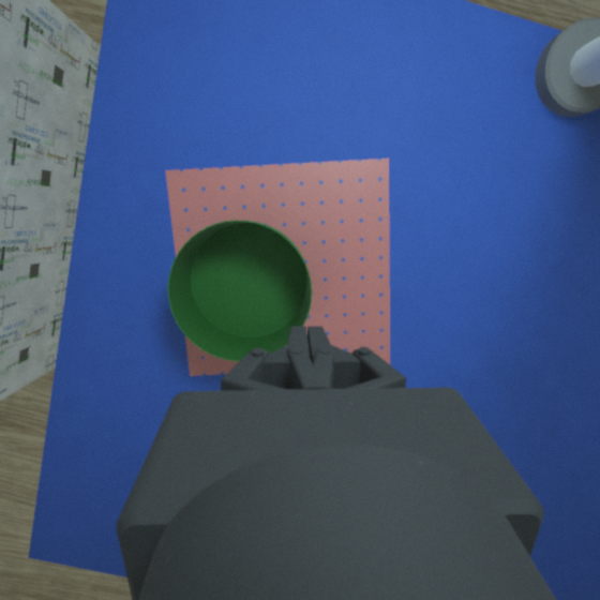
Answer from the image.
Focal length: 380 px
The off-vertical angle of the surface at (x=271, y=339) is 3°.
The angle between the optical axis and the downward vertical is 12°.
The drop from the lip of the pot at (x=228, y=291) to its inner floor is 7 centimeters.
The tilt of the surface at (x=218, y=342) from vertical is 1°.
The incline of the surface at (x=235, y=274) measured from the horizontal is 0°.
